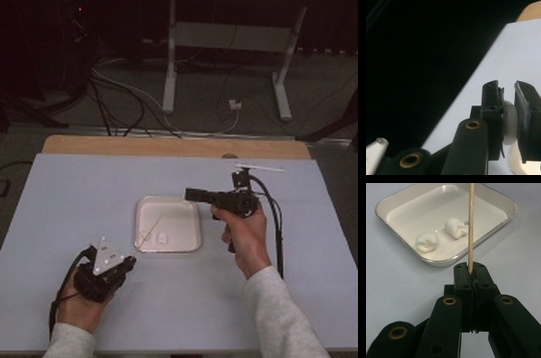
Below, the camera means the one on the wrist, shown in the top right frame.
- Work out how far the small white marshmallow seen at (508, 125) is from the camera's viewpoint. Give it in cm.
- Roughly 9.0 cm
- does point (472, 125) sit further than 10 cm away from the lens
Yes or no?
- No
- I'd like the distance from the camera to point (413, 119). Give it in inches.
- Roughly 43.6 in
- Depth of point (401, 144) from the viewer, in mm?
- Roughly 1131 mm
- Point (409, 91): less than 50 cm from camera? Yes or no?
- No
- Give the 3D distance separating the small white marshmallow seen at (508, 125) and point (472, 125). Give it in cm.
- Roughly 2.6 cm
